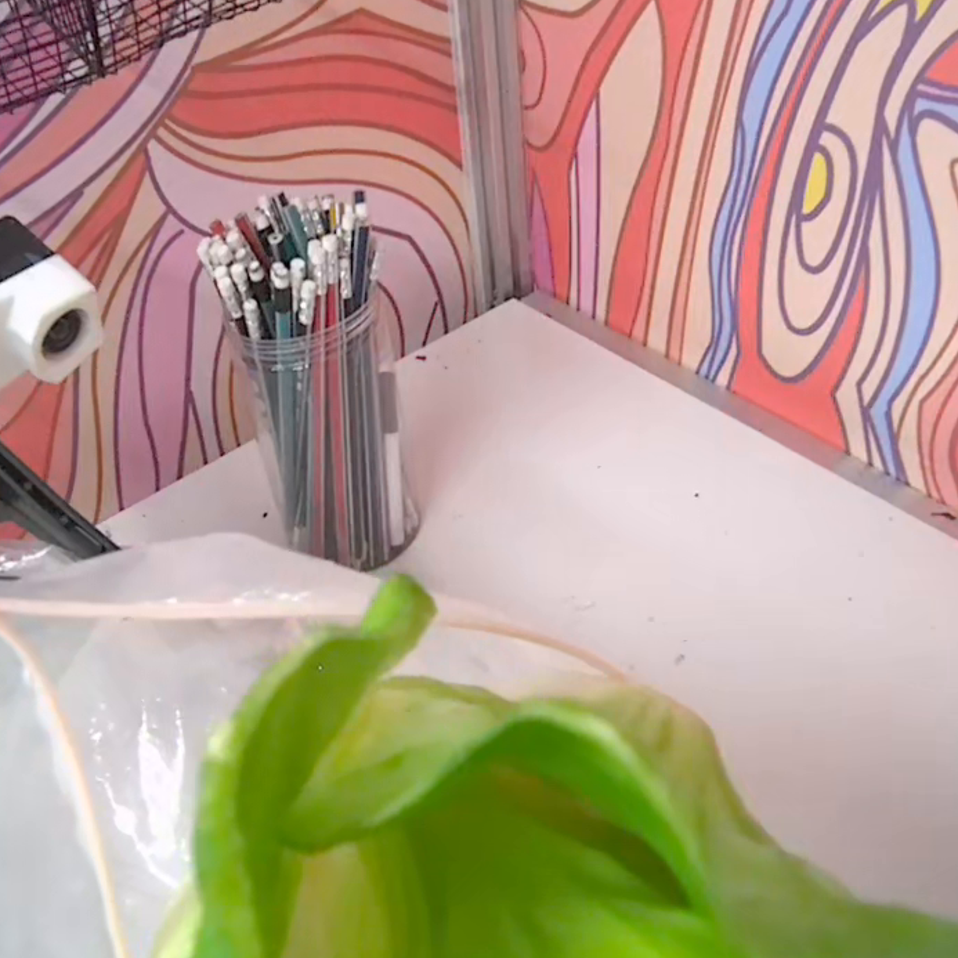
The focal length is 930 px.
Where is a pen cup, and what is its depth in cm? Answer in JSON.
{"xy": [315, 373], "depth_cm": 47.3}
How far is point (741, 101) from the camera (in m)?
0.55
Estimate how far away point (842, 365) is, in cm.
56.2
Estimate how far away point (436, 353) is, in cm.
71.1
